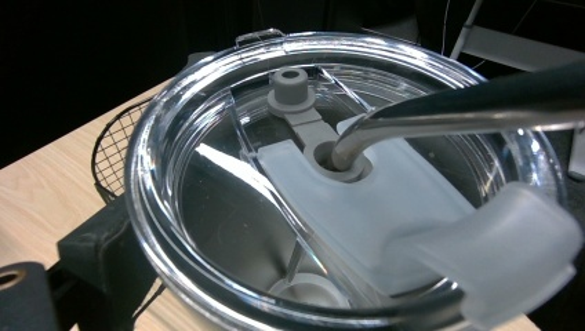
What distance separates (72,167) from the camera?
46.8 cm

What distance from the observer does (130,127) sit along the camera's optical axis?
1.777 ft

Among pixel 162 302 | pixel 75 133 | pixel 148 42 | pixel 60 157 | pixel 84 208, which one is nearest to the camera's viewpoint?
pixel 162 302

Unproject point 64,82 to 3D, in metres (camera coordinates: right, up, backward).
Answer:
(-0.770, 0.281, -1.005)

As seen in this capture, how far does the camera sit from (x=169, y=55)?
140.2 cm

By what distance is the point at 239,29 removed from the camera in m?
1.524

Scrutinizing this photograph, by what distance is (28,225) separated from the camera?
1.295ft

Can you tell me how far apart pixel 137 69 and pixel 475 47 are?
171.0 cm

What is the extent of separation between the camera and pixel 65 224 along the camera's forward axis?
1.305 ft

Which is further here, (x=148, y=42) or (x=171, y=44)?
(x=171, y=44)

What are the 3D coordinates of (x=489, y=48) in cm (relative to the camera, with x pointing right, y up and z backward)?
(105.5, 62.3, -159.2)

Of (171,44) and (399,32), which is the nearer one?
(171,44)

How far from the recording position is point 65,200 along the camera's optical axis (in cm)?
42.3

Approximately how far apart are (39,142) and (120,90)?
35.9 centimetres

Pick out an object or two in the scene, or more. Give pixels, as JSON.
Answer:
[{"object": "clear lid", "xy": [207, 173]}, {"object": "bent metal straw", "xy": [469, 113]}]

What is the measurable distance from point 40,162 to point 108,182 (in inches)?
5.08

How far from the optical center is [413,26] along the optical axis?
6.569 feet

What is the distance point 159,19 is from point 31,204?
1122mm
